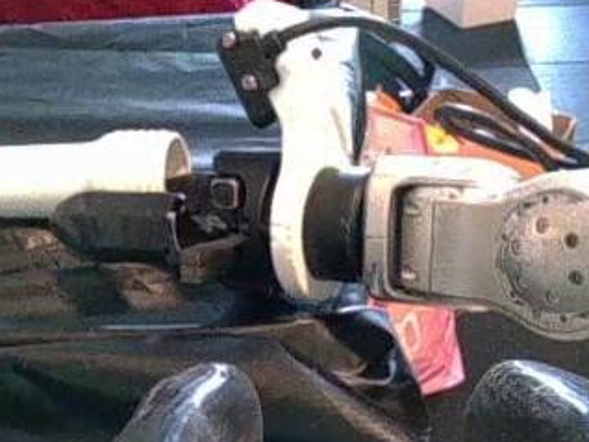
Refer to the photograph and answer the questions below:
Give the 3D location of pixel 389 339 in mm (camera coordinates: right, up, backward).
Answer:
(36, -46, -284)

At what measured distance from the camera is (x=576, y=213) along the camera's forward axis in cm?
23.5

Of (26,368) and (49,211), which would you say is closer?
(26,368)

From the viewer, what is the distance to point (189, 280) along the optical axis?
1.010 ft

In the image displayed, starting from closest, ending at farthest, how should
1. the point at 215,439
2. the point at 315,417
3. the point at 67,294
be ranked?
1. the point at 215,439
2. the point at 315,417
3. the point at 67,294

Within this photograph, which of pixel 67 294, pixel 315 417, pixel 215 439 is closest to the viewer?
pixel 215 439

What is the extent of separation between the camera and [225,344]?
269 millimetres

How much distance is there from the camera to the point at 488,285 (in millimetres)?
260

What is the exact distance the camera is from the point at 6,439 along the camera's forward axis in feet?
0.865

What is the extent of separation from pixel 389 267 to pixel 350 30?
0.344 feet

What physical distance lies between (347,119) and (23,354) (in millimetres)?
152

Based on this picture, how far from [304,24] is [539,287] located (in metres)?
0.135

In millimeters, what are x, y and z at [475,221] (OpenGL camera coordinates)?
(62, 0, -260)

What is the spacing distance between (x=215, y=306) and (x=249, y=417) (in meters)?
0.208

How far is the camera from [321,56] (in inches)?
11.83

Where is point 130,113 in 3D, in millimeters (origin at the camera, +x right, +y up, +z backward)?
(-111, 72, -524)

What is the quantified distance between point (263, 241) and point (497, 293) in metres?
0.092

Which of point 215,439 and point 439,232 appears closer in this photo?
point 215,439

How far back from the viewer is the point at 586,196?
235mm

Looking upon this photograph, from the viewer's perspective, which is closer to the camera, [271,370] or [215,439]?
[215,439]

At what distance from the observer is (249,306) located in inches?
11.78

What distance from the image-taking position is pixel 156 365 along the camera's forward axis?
263 mm

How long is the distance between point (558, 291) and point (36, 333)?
19.3 centimetres
